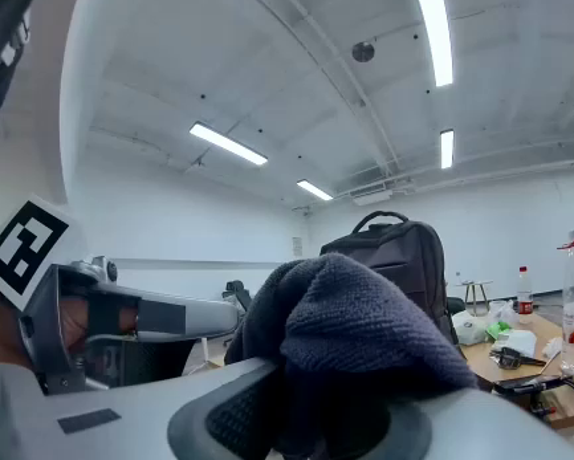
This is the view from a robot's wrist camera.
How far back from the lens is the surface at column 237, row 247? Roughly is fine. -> 14 feet
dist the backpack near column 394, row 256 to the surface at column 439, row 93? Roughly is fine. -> 13 feet
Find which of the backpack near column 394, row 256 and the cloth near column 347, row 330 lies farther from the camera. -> the backpack
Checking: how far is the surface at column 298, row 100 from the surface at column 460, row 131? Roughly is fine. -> 11 feet
